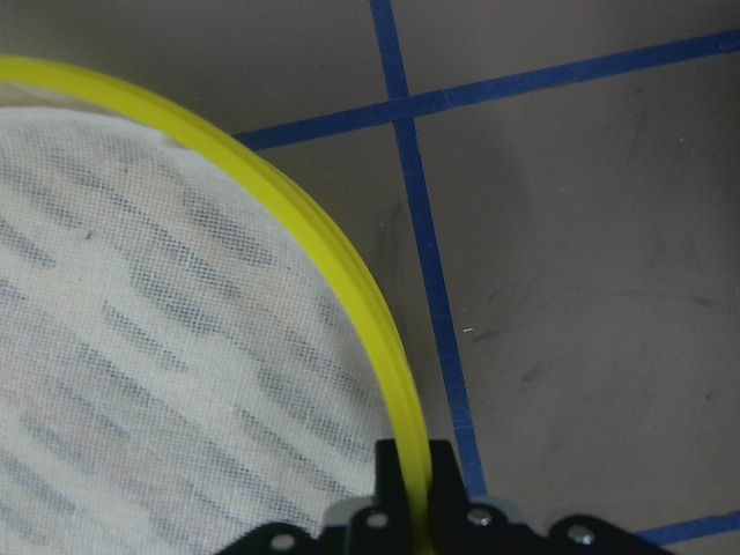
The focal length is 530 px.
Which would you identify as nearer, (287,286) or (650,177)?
(287,286)

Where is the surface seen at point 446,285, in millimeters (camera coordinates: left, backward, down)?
(-35, -266, 6)

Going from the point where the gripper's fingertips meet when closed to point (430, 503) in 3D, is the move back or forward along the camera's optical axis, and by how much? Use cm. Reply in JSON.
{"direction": "back", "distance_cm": 2.9}

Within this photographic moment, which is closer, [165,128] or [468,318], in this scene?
[165,128]

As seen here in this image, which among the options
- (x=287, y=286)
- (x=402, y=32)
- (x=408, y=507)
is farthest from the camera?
(x=402, y=32)

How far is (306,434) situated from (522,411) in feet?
0.455

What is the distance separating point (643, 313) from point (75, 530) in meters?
0.259

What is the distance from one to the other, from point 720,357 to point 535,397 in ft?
0.314

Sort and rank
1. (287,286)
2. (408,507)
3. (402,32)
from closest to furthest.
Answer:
1. (408,507)
2. (287,286)
3. (402,32)

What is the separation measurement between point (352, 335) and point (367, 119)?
139 millimetres

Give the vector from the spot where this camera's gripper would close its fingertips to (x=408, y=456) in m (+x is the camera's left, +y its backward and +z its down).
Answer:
(0.003, 0.029, -0.015)

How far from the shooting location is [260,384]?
172 millimetres

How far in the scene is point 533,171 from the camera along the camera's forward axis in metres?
0.264

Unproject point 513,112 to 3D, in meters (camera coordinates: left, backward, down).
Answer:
(-0.067, -0.262, -0.079)

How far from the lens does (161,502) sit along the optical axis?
0.581 ft

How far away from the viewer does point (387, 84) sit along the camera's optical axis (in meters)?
0.262

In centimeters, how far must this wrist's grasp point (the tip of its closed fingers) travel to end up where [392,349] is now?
6.0

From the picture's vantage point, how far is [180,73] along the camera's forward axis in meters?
0.261

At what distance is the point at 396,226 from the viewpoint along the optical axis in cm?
26.5

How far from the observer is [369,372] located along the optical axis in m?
0.161

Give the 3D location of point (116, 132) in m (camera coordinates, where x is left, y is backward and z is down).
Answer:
(0.077, -0.158, -0.042)

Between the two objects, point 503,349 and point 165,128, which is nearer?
point 165,128

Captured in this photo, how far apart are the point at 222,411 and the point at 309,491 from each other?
3.8cm

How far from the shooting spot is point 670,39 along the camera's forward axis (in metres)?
0.261

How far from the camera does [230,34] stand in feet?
0.853

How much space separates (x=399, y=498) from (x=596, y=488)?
0.191 metres

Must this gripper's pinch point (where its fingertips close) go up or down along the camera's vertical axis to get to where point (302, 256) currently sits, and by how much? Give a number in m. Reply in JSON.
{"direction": "up", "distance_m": 0.065}
